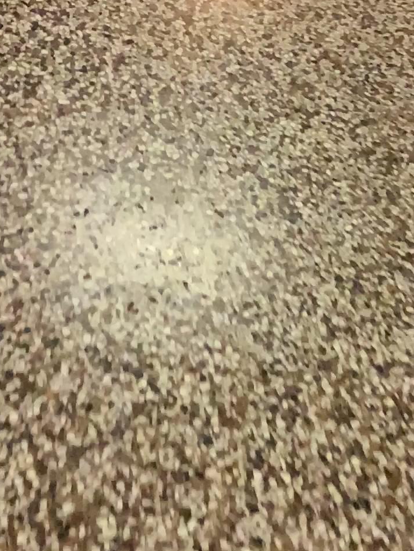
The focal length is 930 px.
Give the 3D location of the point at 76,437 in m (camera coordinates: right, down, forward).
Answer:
(-0.19, 0.23, 1.37)

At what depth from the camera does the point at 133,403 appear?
56.5 inches

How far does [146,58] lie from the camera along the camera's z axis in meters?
1.99

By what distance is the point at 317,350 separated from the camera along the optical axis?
1593mm

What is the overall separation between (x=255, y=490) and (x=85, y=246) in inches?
20.1

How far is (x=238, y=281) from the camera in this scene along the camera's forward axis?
1.65 m

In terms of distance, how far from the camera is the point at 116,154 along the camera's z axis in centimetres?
178

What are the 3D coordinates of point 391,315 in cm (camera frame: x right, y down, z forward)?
(34, 7, 168)

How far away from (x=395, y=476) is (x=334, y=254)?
46cm

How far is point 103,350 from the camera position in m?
1.48

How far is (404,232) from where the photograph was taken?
6.03 feet

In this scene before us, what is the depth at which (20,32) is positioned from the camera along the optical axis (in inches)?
76.0

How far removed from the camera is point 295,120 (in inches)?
78.3

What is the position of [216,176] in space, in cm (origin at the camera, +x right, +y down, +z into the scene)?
(2, -19, 181)
